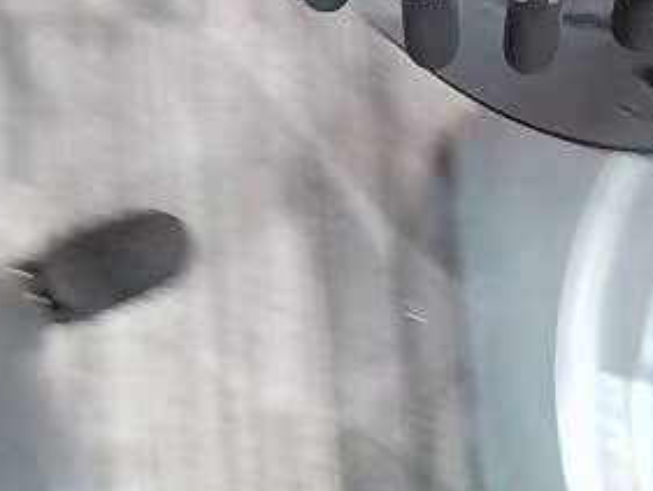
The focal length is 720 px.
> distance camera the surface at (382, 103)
61.7 cm.
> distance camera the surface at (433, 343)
61.8 cm.
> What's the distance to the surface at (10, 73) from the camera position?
57.0 cm.
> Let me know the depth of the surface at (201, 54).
59.2 cm.
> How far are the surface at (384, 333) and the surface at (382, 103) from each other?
19.4 cm.
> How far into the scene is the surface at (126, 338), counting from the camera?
57.7 cm.
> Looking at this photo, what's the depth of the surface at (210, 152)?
59.1 cm.
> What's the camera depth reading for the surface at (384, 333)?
61.2 cm.
